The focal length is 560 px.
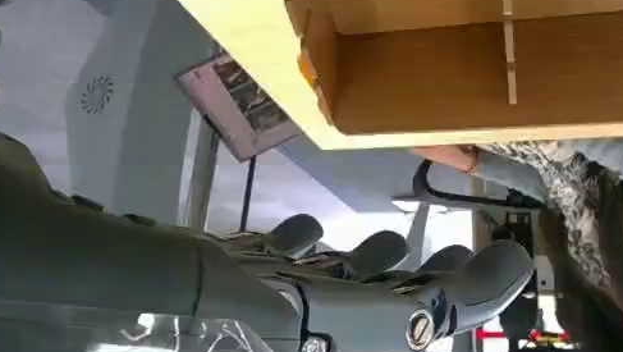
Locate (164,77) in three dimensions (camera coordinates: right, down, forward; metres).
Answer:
(-0.318, -0.217, 1.229)

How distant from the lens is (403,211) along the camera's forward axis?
3820 millimetres

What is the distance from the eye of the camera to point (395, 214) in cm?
393.3

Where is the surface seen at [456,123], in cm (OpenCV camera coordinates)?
(7.4, -2.7, 27.8)

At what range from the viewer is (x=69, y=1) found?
5.604ft

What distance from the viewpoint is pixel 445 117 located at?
280 millimetres

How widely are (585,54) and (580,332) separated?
0.794 metres

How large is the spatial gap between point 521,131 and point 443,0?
80 millimetres

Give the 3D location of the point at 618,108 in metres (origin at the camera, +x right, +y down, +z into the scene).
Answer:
(0.148, -0.032, 0.252)

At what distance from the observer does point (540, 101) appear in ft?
0.870

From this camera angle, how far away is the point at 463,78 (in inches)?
11.15

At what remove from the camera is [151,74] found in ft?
3.928

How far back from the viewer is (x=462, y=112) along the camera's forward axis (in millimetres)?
278

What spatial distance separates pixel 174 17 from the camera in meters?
1.252
